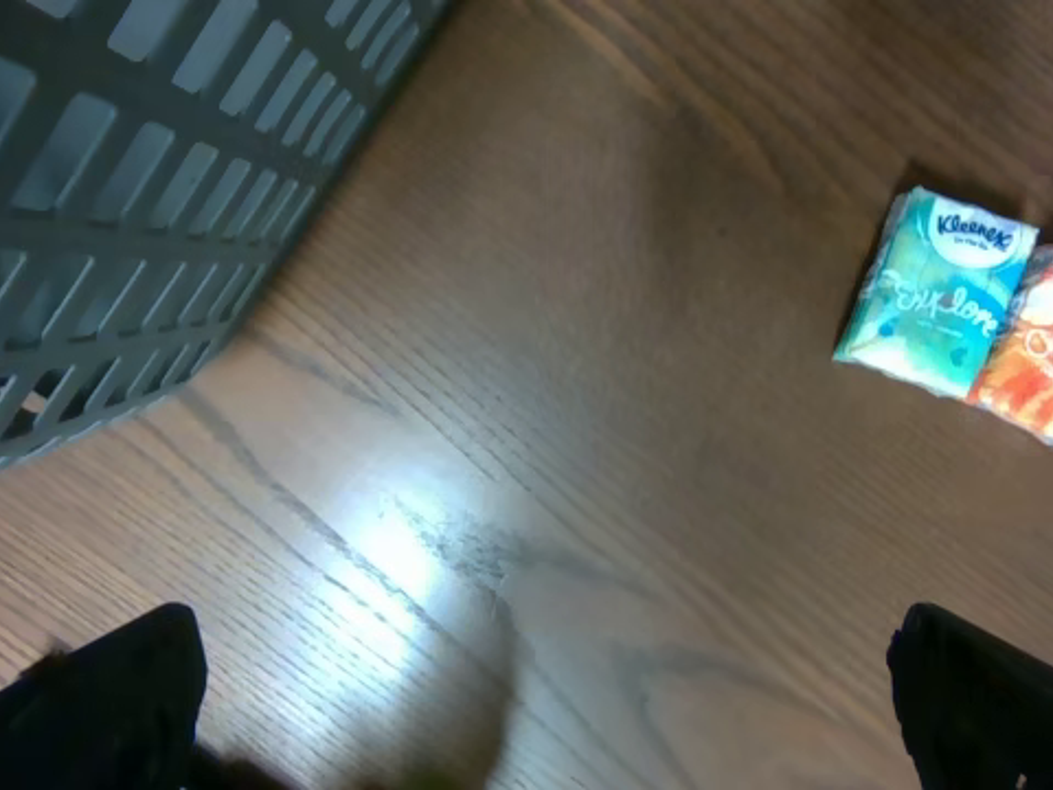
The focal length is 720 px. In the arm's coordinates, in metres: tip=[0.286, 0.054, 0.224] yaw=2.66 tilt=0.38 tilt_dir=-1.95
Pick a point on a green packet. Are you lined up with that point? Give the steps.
Green packet: pixel (926, 321)
Spot straight below the gripper: (557, 430)
Gap right in the picture ≈ 0.148 m
Gap up in the picture ≈ 0.051 m
Picture right, in the arm's axes = (cos(yaw), sin(yaw)) = (cos(2.66), sin(2.66)) = (-0.886, 0.463)
Picture up, in the arm's axes = (-sin(yaw), cos(yaw)) = (-0.463, -0.886)
Move = gap right × picture right + gap up × picture up = 0.148 × (-0.886, 0.463) + 0.051 × (-0.463, -0.886) = (-0.155, 0.023) m
Target = tip + move = (0.286, 0.054) + (-0.155, 0.023) = (0.131, 0.077) m
Distance to move = √((-0.155)² + 0.023²) = 0.157 m
Lined up (within 0.02 m)? 0.157 ≥ 0.02, so no
